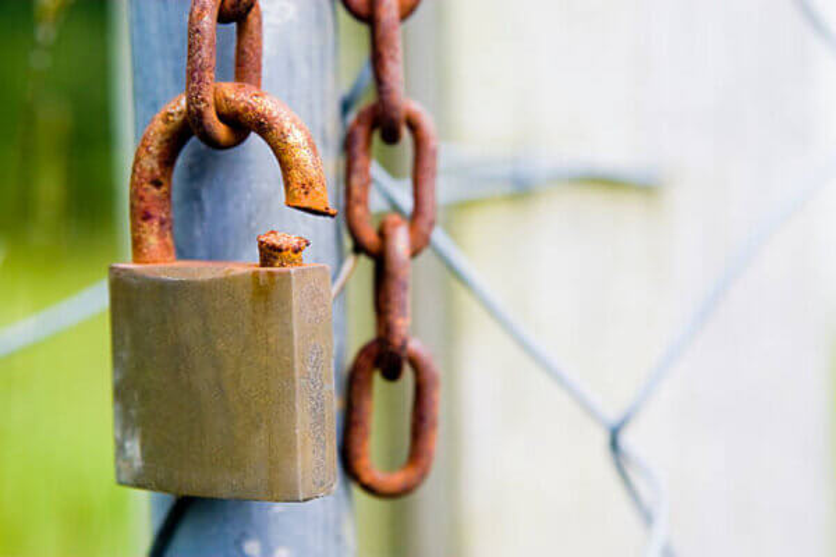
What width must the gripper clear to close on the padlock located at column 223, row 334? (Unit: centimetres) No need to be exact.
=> 4 cm
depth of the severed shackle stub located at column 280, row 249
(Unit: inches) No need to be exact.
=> 9 in
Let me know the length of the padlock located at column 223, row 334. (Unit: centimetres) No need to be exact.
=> 7 cm
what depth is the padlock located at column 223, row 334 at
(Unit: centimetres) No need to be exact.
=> 22 cm
